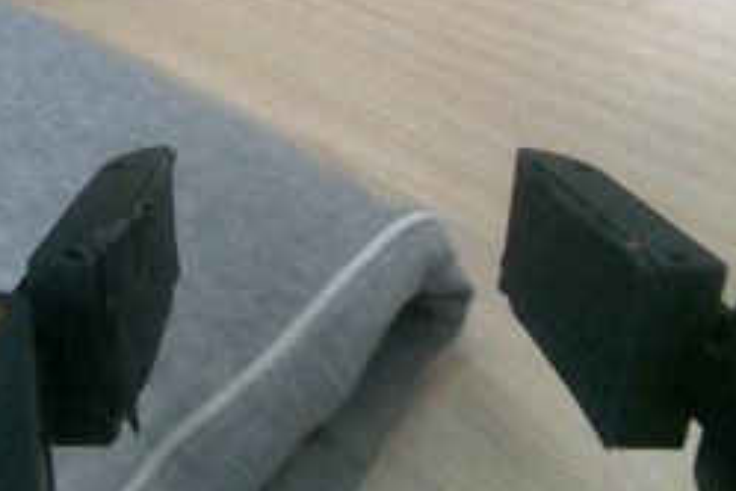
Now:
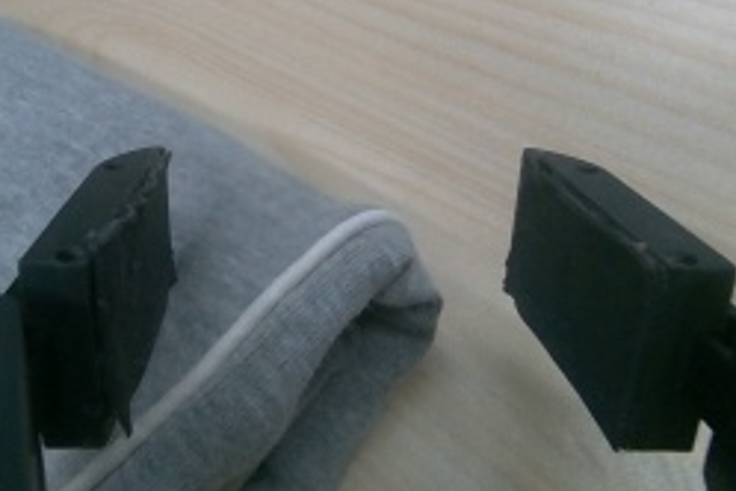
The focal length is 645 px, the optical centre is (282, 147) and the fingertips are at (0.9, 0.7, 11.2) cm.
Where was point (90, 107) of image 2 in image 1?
[162, 113]
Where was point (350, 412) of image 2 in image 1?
[392, 384]
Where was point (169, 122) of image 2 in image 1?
[235, 129]
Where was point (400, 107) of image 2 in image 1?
[430, 122]
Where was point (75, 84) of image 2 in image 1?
[147, 92]
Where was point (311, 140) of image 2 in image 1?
[349, 148]
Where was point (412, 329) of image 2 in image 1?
[446, 315]
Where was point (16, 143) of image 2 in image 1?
[98, 142]
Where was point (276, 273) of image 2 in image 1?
[342, 261]
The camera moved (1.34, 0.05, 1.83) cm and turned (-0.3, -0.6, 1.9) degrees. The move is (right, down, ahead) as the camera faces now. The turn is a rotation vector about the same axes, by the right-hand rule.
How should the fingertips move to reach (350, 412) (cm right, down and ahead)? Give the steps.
Same point in image 1: (392, 384)
Lens distortion: small
Corrected for the turn = (392, 384) rotated by (0.3, 0.6, -1.9) degrees = (406, 377)
Parallax in x = 406 − 350 = 56 px
Pixels from centre = 406 − 282 = 124 px
Depth = (focal length × move right − pixels from centre × move ahead) ÷ parallax = (645 × 1.34 − 124 × 1.83) ÷ 56 = (864.3 − 226.92) ÷ 56 = 637.38 ÷ 56 = 11.4 cm
Right of the camera = (x − centre x) × depth ÷ focal length = (350 − 282) × 11.4 ÷ 645 = 1.2 cm
Down from the camera = (y − centre y) × depth ÷ focal length = (412 − 147) × 11.4 ÷ 645 = 4.7 cm
Offset = (right, down, depth) − fingertips = (1.2, 4.7, 11.4) − (0.9, 0.7, 11.2) = (0.3, 4.0, 0.2) cm
Is that point where the fingertips would close? no
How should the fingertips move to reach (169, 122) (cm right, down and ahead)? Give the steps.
Same point in image 1: (235, 129)
Lens distortion: small
Corrected for the turn = (235, 129) rotated by (0.3, 0.6, -1.9) degrees = (241, 127)
Parallax in x = 241 − 169 = 72 px
Pixels from centre = 241 − 282 = -41 px
Depth = (focal length × move right − pixels from centre × move ahead) ÷ parallax = (645 × 1.34 − (-41) × 1.83) ÷ 72 = (864.3 − (-75.03)) ÷ 72 = 939.33 ÷ 72 = 13.0 cm
Right of the camera = (x − centre x) × depth ÷ focal length = (169 − 282) × 13.0 ÷ 645 = -2.3 cm
Down from the camera = (y − centre y) × depth ÷ focal length = (122 − 147) × 13.0 ÷ 645 = -0.5 cm
Offset = (right, down, depth) − fingertips = (-2.3, -0.5, 13.0) − (0.9, 0.7, 11.2) = (-3.2, -1.2, 1.8) cm
Is that point where the fingertips would close? no
